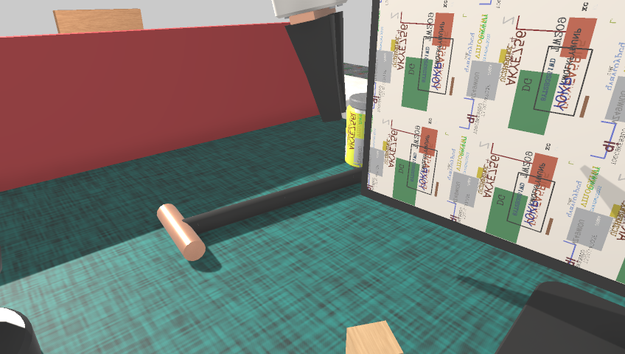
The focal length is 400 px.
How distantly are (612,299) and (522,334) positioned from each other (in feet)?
0.444

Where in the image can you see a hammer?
(244,211)

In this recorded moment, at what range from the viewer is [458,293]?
0.424 m

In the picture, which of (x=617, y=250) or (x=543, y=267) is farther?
(x=543, y=267)

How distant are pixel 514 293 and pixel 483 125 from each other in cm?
19.8

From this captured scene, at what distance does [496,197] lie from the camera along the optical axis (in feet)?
1.172

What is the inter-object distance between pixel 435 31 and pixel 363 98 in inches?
13.47

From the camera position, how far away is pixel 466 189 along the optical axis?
0.375 metres

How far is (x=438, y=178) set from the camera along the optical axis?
39.2cm

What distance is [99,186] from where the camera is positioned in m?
0.654

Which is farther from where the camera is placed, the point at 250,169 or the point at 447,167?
the point at 250,169

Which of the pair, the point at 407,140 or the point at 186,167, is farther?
the point at 186,167

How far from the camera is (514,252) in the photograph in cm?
36.2

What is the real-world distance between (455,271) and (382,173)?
0.471 feet

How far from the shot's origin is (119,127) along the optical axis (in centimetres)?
72.7

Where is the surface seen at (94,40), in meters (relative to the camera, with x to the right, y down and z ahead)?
(-0.358, -0.224, 0.657)

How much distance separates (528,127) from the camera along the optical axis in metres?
0.322

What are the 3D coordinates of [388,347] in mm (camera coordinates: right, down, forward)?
(60, 135, 316)
